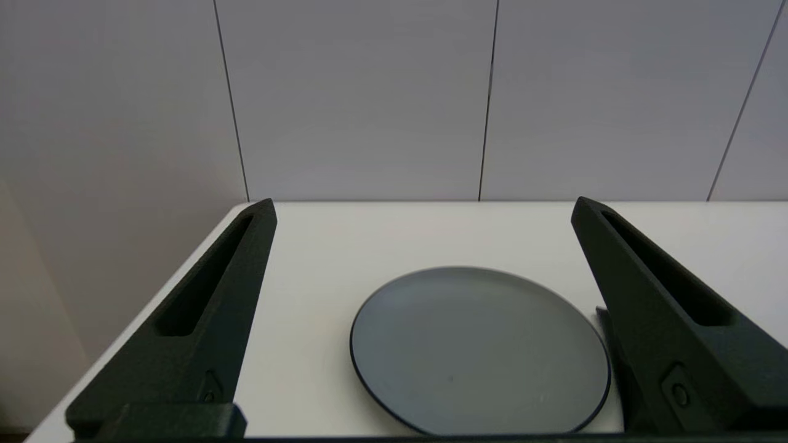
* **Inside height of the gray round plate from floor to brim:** 17 mm
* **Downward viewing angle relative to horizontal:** 26°
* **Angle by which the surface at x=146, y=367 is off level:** 3°
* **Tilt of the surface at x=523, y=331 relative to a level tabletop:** 7°
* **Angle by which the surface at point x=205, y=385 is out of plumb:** 0°
